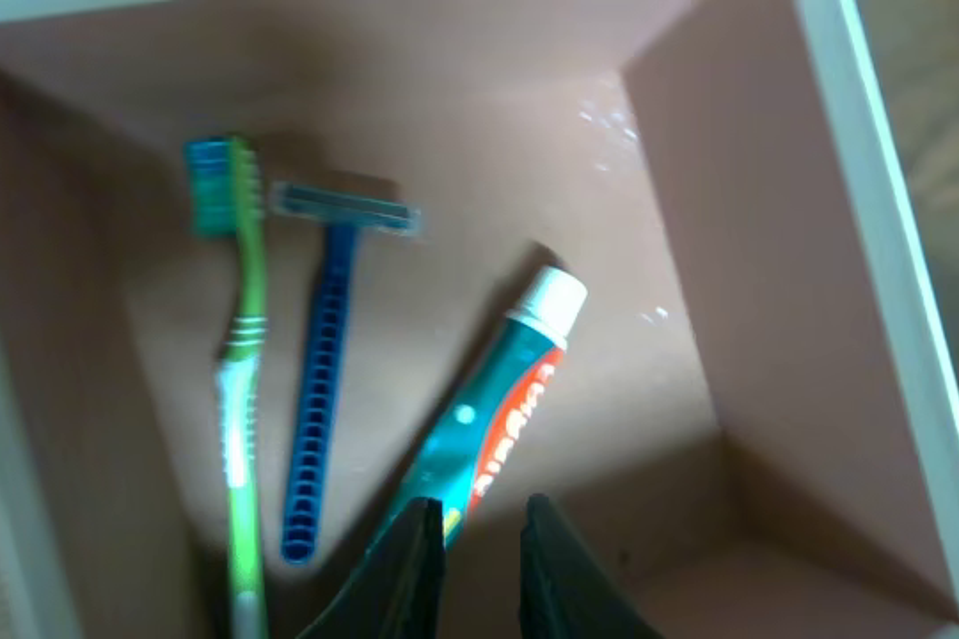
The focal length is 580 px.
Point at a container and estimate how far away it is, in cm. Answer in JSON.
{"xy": [634, 139], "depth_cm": 21.8}
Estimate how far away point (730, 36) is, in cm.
16.3
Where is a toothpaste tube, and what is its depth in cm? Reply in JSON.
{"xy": [460, 460], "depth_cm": 17.9}
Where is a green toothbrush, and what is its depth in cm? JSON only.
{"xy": [221, 158], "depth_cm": 17.4}
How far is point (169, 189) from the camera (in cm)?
17.7
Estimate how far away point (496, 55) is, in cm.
16.8
